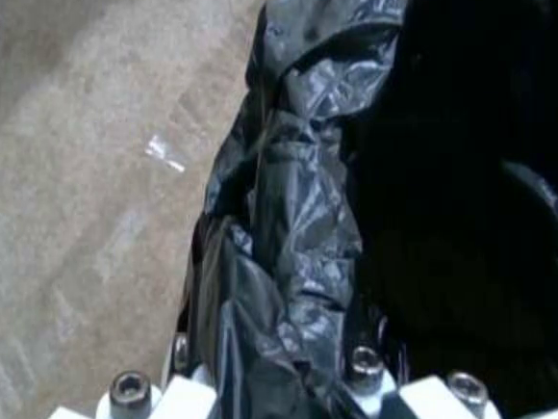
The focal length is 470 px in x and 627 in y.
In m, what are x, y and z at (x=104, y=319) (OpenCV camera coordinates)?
(-0.176, 0.083, 0.454)

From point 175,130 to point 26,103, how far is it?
7.15 inches

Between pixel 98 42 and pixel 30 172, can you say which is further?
pixel 98 42

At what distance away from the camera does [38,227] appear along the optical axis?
1.524 feet

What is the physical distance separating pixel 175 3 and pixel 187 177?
256 millimetres

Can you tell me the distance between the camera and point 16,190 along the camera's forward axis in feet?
1.548

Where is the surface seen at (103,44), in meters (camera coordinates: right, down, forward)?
(-0.237, -0.166, 0.621)

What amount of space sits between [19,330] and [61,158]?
16.4 centimetres

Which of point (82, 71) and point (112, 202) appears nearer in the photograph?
point (112, 202)

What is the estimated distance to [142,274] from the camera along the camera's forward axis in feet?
1.627

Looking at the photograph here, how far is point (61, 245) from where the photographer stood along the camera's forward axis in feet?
1.532

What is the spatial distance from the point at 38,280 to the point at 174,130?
0.237 m

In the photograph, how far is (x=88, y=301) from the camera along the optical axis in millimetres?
455

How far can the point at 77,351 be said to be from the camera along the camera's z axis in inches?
16.87

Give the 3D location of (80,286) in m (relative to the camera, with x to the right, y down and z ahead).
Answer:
(-0.203, 0.058, 0.458)

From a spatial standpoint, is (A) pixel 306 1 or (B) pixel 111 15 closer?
(A) pixel 306 1

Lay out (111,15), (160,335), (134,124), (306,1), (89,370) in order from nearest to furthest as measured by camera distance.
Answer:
(306,1) < (89,370) < (160,335) < (134,124) < (111,15)

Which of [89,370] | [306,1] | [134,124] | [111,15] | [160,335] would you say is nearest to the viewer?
[306,1]

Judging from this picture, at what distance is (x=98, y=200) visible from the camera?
51.1 centimetres

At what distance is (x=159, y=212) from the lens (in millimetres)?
542

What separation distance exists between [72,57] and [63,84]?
1.55 inches

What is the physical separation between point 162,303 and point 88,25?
0.323m

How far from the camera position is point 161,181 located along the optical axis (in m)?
0.563
